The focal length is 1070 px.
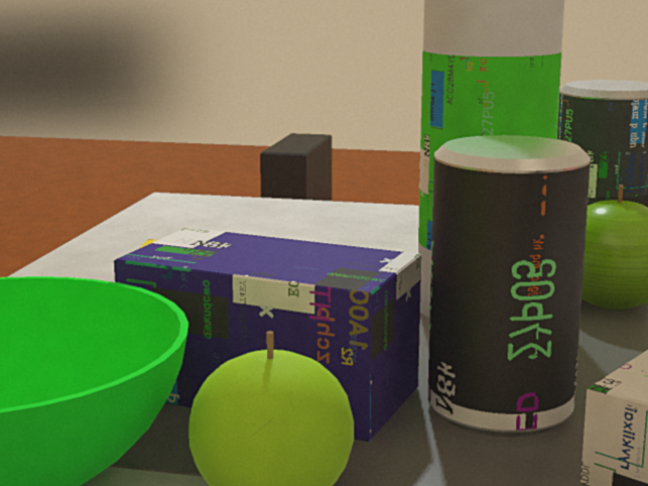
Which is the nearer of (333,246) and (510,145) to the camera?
(510,145)

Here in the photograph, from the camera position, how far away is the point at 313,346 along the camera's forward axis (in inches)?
18.01

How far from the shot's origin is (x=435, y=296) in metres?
0.47

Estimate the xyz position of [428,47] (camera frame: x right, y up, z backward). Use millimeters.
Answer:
(57, 106, -582)

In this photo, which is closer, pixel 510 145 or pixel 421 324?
pixel 510 145

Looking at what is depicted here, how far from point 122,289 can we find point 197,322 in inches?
1.43

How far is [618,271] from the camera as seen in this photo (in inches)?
23.53

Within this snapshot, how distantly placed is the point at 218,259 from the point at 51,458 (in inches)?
5.76

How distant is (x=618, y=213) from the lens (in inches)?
23.91

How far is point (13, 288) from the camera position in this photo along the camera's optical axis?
0.49m

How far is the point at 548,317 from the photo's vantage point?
0.45m

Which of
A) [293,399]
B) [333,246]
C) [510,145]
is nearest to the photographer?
[293,399]

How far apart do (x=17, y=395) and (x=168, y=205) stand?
428mm

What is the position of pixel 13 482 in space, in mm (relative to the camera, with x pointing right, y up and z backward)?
(-107, -82, -367)

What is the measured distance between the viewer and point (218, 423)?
380 millimetres

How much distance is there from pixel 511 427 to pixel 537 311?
0.173ft

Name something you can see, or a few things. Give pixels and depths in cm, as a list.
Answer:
- bowl (24, 364): 48.5 cm
- can (506, 282): 44.2 cm
- box (295, 301): 45.6 cm

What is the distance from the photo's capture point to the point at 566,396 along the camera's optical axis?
468 mm
